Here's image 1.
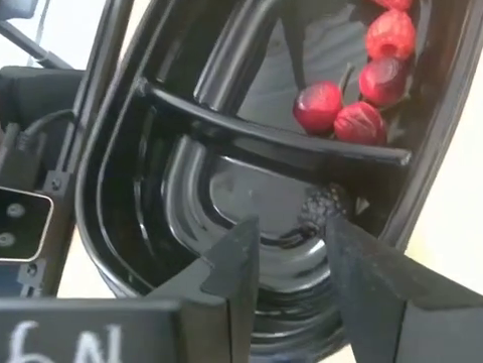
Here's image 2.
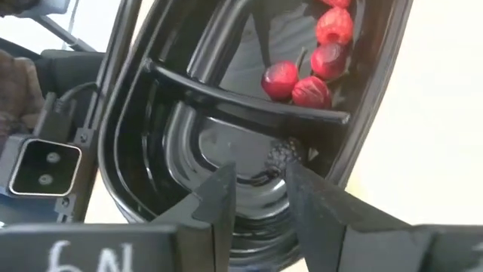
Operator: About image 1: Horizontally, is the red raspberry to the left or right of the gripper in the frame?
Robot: right
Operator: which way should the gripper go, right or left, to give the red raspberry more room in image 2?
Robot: left
